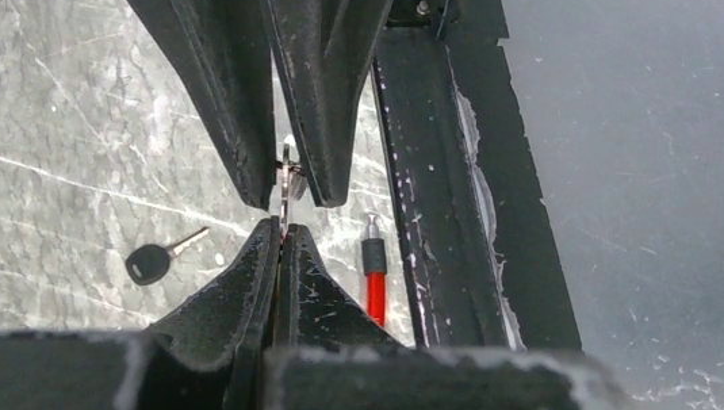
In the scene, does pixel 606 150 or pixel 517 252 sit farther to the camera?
pixel 606 150

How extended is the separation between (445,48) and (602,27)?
6.12 inches

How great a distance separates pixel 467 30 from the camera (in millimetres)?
510

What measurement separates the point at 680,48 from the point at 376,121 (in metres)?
0.30

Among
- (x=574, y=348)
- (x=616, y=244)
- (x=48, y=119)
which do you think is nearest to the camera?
(x=48, y=119)

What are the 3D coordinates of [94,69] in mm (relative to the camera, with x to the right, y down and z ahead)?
(-210, -106, 436)

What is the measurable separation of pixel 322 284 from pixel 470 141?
39.6cm

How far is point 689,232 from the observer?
0.50m

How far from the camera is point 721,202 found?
0.51 m

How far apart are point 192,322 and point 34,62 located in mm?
434

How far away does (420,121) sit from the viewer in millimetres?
478

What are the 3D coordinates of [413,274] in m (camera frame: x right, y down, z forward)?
(0.037, 0.051, 0.444)

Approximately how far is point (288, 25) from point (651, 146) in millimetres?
477

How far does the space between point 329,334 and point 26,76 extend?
0.44 metres

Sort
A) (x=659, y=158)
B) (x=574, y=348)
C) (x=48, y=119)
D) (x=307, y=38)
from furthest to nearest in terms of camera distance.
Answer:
(x=659, y=158)
(x=574, y=348)
(x=48, y=119)
(x=307, y=38)

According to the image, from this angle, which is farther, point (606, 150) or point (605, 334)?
point (606, 150)

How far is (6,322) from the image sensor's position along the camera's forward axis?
14.82 inches

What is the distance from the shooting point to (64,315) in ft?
1.26

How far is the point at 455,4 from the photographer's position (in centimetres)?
50.5

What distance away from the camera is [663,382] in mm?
458

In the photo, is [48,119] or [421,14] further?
[421,14]

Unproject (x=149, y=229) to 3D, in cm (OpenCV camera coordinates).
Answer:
(-15.4, 1.8, 41.3)

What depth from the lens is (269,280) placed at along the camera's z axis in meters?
0.10
